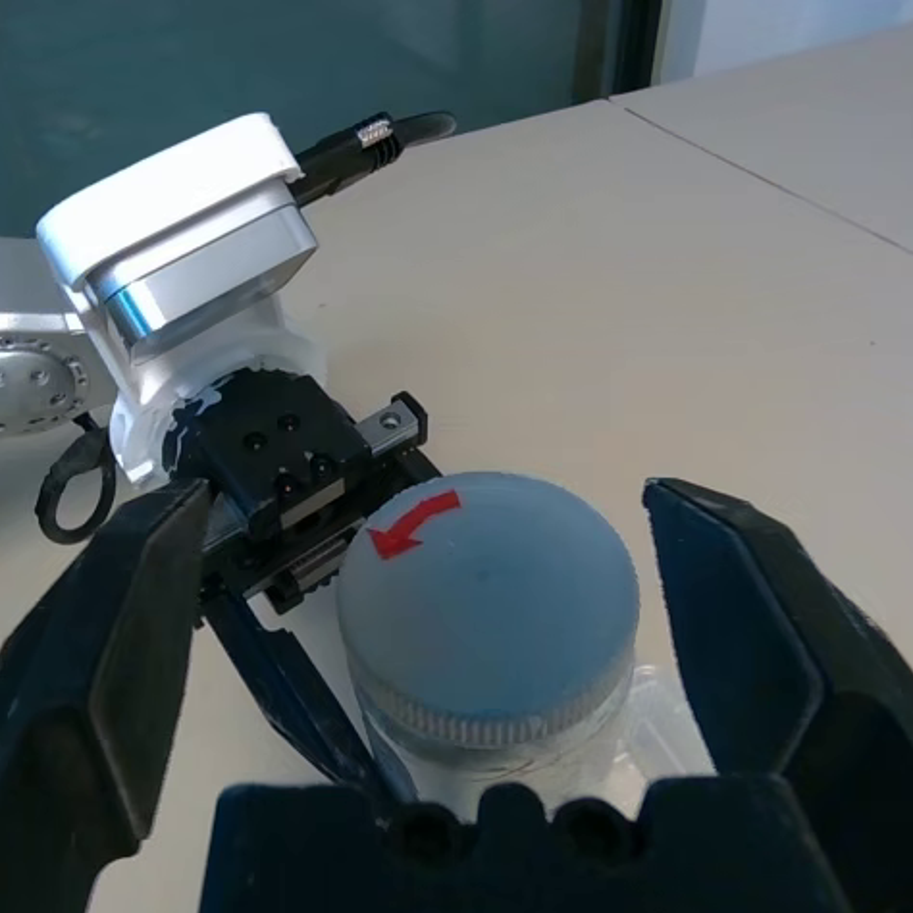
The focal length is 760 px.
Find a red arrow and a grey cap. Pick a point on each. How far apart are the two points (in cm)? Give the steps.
Red arrow: at (391, 540), depth ≈ 14.4 cm
Grey cap: at (524, 653), depth ≈ 12.4 cm
Offset across the image ≈ 2.7 cm
Depth offset = 14.4 − 12.4 = 2.0 cm
Distance = √(offset across the image² + depth offset²) = √(2.7² + 2.0²) = 3.4 cm
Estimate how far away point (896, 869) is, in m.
0.071
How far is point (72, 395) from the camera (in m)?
0.267
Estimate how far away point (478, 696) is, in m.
0.121
